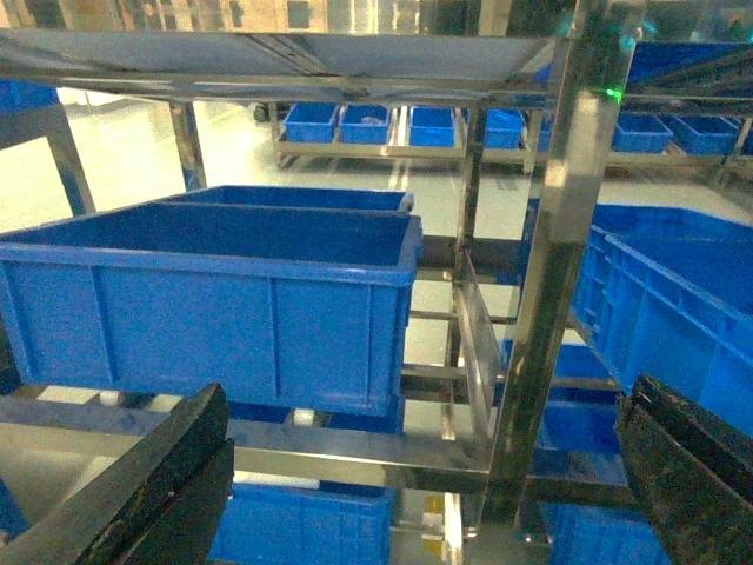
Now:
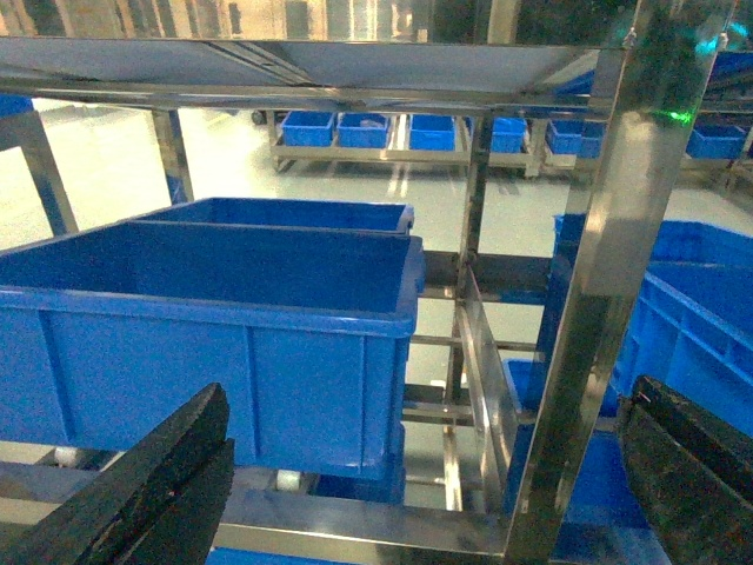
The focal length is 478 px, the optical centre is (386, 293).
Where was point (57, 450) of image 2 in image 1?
[101, 394]
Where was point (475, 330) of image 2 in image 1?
[470, 305]
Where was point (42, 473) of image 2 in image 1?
[91, 411]
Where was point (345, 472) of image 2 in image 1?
[354, 409]
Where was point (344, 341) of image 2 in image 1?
[353, 290]
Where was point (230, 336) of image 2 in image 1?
[255, 286]
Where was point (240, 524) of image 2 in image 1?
[263, 449]
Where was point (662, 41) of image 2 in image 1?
[596, 34]
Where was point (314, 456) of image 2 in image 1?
[327, 394]
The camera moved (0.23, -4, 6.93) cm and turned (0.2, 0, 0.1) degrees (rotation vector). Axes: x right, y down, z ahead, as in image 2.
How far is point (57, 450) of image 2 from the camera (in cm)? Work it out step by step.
In image 1: (101, 394)
Lens distortion: small
Corrected for the turn = (101, 394) rotated by (-0.2, 0, -0.1) degrees = (101, 396)
Parallax in y = 396 - 450 = -54 px
Pixels from centre = 396 - 293 = 103 px
Depth = (focal length × move down - pixels from centre × move ahead) / parallax = (478 × (-4) - 103 × 6.93) / (-54) = (-1912 - 713.79) / (-54) = -2625.79 / (-54) = 48.6 cm
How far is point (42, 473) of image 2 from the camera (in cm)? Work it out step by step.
In image 1: (91, 411)
Lens distortion: small
Corrected for the turn = (91, 411) rotated by (-0.2, 0, -0.1) degrees = (91, 413)
Parallax in y = 413 - 473 = -60 px
Pixels from centre = 413 - 293 = 120 px
Depth = (focal length × move down - pixels from centre × move ahead) / parallax = (478 × (-4) - 120 × 6.93) / (-60) = (-1912 - 831.6) / (-60) = -2743.6 / (-60) = 45.7 cm
